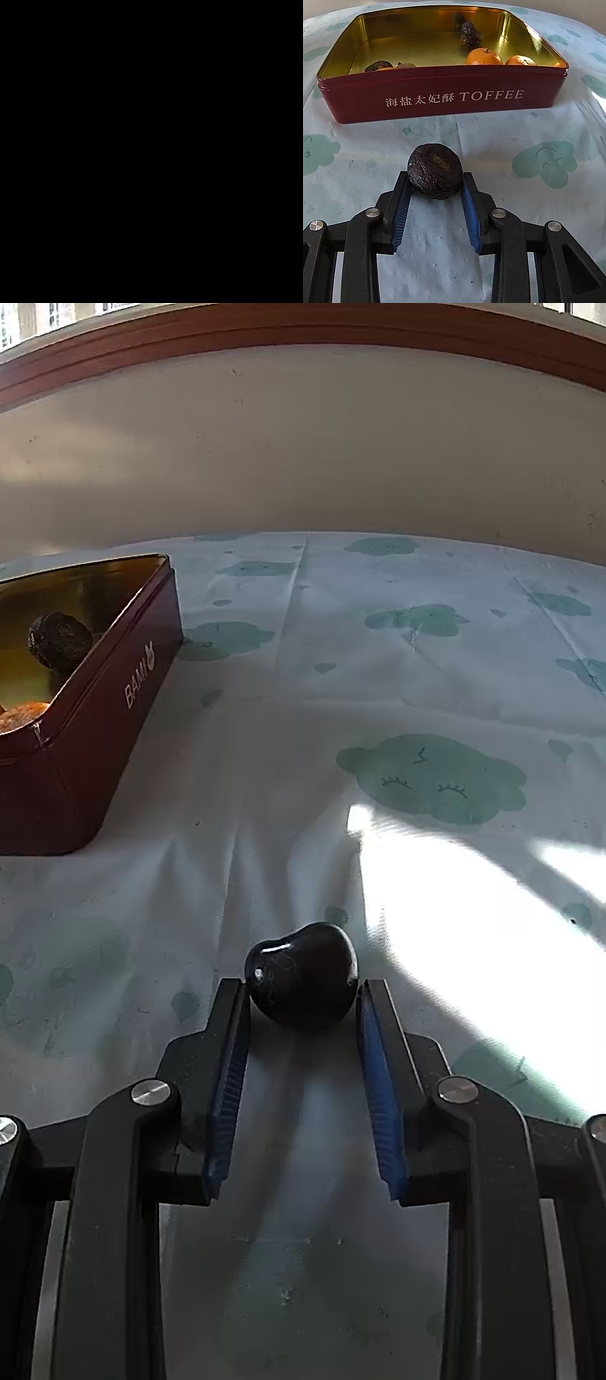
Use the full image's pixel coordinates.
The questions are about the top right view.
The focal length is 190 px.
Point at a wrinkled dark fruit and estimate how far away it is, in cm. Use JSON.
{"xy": [434, 175], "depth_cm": 10.5}
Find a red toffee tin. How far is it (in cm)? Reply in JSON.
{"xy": [443, 99], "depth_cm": 15.6}
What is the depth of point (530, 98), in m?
0.166
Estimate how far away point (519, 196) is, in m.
0.122
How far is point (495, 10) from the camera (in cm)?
25.0
